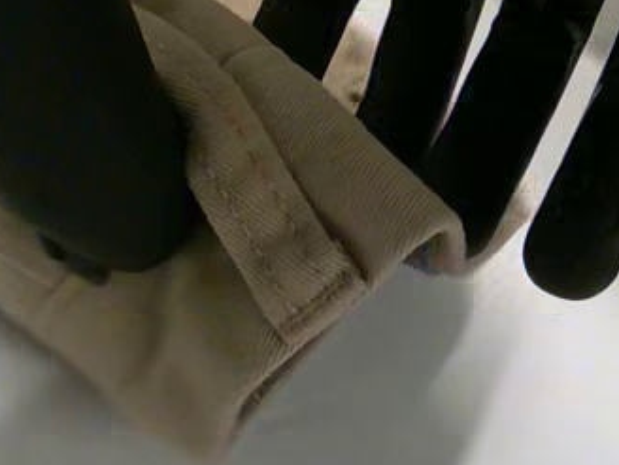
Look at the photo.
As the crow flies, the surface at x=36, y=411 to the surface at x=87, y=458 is 1.4 cm.
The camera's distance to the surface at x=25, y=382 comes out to 14.9 cm.
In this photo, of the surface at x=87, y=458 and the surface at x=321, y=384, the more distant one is the surface at x=321, y=384.
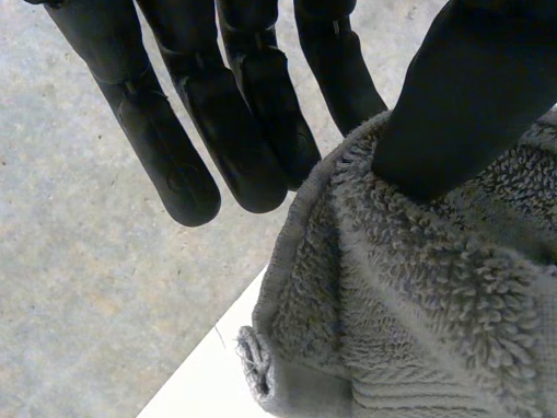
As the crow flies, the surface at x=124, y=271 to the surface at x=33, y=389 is 19.6 cm.
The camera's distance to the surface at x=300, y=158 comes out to 13.7 cm.
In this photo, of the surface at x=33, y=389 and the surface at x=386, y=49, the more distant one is the surface at x=386, y=49.
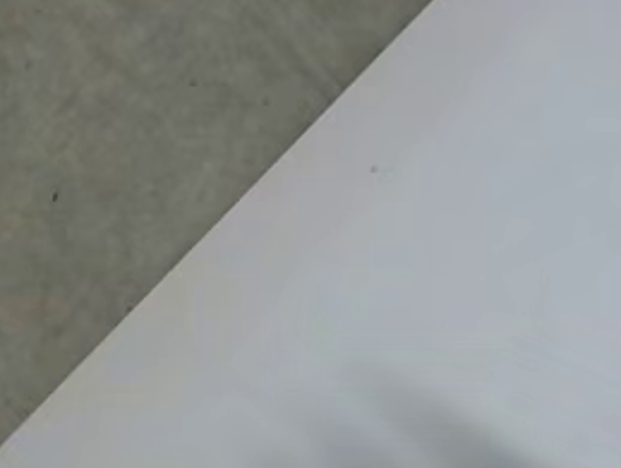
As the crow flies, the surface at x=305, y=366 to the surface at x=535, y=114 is 16.8 cm.
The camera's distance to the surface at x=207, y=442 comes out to 46.7 cm.
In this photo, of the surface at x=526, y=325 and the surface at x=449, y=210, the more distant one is the surface at x=449, y=210.
